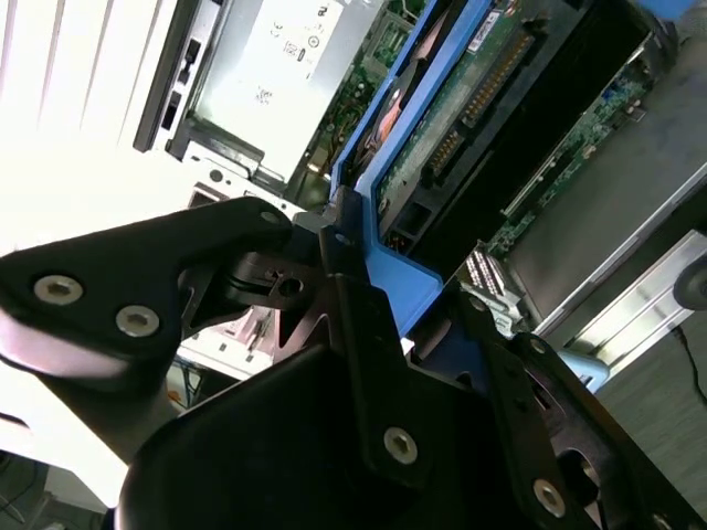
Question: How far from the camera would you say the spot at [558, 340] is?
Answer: 14.1 inches

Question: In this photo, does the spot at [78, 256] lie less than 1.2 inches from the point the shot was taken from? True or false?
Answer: False

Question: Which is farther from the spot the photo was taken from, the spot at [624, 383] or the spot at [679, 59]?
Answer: The spot at [624, 383]

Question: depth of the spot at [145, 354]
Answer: 2.5 inches

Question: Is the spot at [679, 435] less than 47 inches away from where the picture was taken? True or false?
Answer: False

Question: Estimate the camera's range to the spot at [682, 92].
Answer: 14.3 inches

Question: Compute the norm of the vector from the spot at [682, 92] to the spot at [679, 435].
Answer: 86.0 inches

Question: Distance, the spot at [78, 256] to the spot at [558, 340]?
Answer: 14.4 inches

